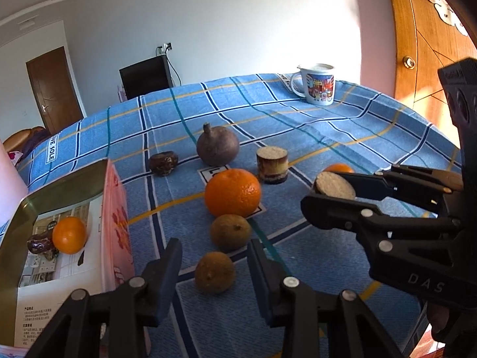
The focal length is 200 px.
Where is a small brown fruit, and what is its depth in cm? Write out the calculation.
Pixel: (214, 273)
Edges: (194, 273), (235, 273)
Size in pixels = 235 − 194 = 41 px
Physical size ≈ 2.5 cm
Depth = focal length × physical size / size in pixels = 200 × 2.5 / 41 = 12.2 cm
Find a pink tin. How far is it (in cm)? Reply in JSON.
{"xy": [114, 205], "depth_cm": 16.1}
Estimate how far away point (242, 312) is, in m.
0.106
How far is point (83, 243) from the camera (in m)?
0.157
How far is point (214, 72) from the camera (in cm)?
132.1
